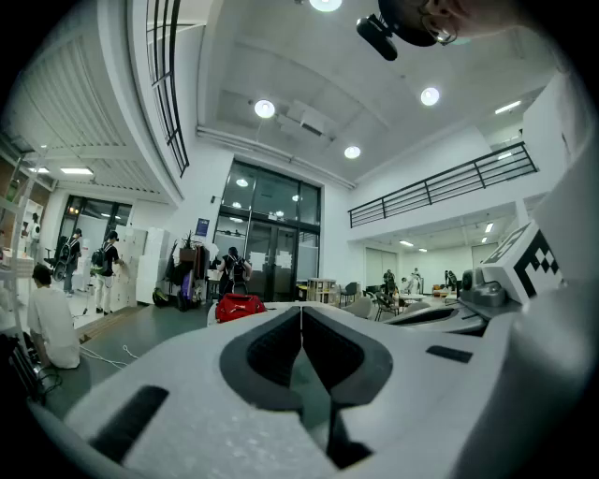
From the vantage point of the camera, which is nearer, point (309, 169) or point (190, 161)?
point (190, 161)

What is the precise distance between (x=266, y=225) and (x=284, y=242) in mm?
792

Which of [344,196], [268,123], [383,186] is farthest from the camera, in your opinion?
[344,196]

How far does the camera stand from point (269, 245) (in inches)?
170.63

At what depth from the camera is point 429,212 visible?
9.859 feet

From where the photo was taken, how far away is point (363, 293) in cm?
524.0

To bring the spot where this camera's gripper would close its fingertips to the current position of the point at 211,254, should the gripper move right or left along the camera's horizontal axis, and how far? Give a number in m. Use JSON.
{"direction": "left", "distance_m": 2.124}

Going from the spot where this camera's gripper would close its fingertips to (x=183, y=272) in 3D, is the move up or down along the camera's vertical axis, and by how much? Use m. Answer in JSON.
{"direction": "down", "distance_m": 0.659}

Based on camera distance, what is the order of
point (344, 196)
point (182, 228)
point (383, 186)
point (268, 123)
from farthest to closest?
point (344, 196) → point (383, 186) → point (268, 123) → point (182, 228)

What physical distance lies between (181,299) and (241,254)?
1.973 meters

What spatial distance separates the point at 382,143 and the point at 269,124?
3.732 meters

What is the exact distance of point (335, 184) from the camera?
5742 mm

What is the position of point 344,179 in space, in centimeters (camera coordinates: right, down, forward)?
(187.8, -247.9, 544.9)

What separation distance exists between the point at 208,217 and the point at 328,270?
4044 millimetres

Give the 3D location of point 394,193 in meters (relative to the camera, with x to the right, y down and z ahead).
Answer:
(3.080, -1.487, 3.969)

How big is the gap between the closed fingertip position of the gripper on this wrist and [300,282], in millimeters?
4714

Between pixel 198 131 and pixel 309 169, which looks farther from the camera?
pixel 309 169

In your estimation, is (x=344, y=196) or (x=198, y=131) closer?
(x=198, y=131)

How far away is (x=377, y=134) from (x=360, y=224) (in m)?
3.194

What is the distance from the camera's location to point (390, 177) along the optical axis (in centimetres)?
425.1

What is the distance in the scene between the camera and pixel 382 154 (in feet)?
13.689

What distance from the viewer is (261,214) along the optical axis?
14.163 ft

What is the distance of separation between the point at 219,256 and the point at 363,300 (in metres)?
3.616

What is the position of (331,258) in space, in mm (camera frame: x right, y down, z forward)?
(1154, 710, 4950)

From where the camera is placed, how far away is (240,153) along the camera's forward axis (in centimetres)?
398.4

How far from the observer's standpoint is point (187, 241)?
264.4cm

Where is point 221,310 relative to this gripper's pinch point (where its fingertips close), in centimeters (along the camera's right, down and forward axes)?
(-57.1, 46.2, 77.2)
